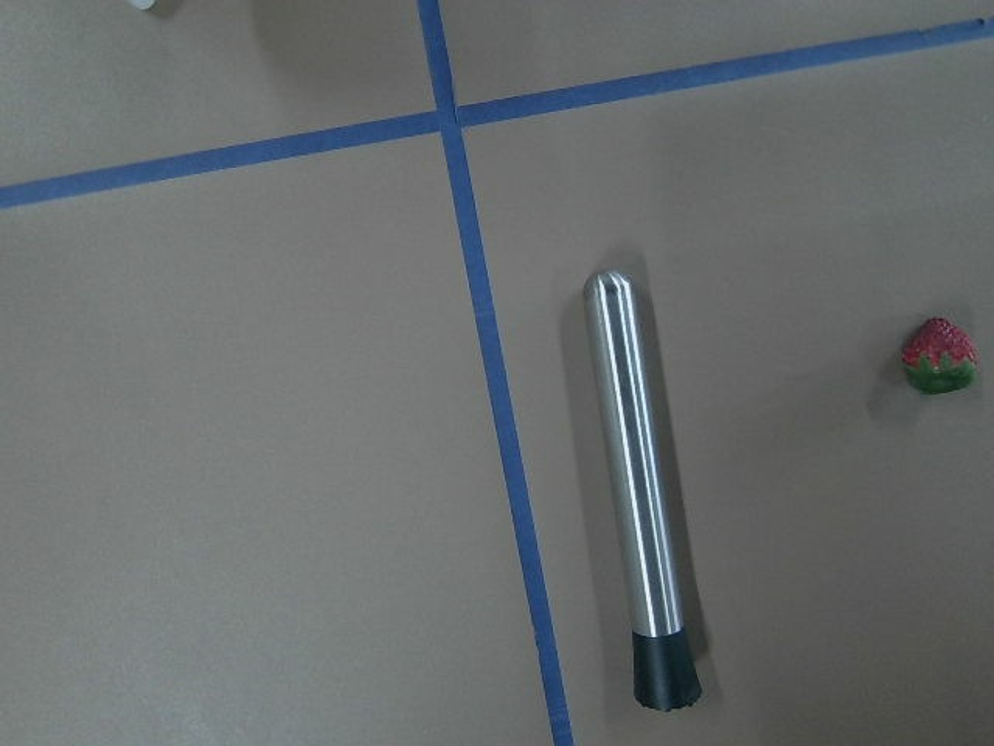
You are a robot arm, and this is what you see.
How about the strawberry at column 940, row 353, does it exceed 2 cm across?

yep

